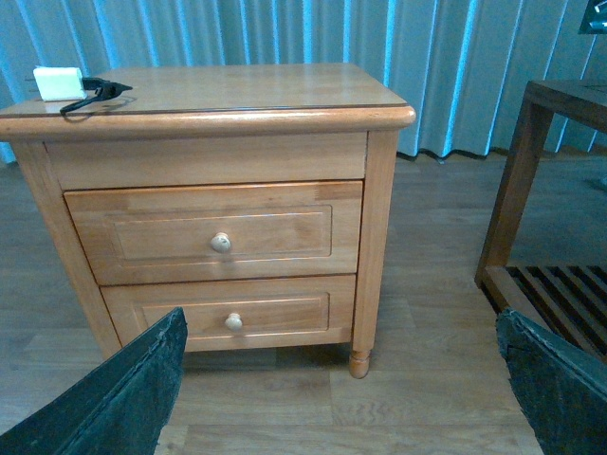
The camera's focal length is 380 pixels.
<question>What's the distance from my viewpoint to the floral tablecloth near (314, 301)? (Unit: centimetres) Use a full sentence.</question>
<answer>I don't see the floral tablecloth anywhere in the frame.</answer>
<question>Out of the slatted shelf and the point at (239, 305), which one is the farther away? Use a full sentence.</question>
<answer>Of the slatted shelf and the point at (239, 305), the camera is farther from the slatted shelf.</answer>
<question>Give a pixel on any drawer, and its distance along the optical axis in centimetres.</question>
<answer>(214, 244), 48.9 cm</answer>
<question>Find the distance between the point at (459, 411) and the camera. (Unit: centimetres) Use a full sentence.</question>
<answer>The z-distance from the camera to the point at (459, 411) is 63.7 cm.</answer>
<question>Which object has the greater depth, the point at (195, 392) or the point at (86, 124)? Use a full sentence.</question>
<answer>Between the point at (86, 124) and the point at (195, 392), the one that lies farther from the camera is the point at (195, 392).</answer>
